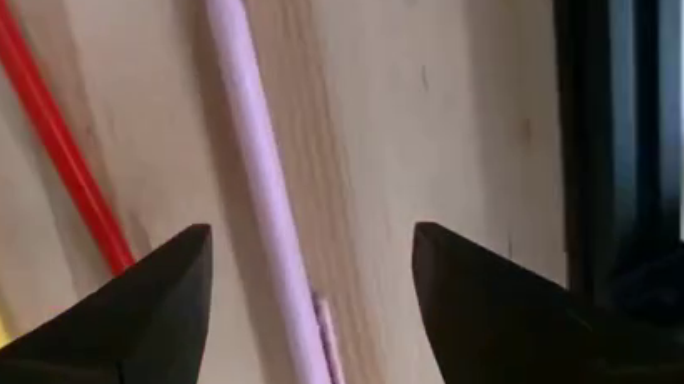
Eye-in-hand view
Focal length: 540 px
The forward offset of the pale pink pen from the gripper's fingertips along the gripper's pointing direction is 1.3 inches.
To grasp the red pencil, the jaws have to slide left.
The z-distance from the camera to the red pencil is 5.3 inches.
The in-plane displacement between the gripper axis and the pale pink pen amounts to 0.0 inches to the left and 1.6 inches down.
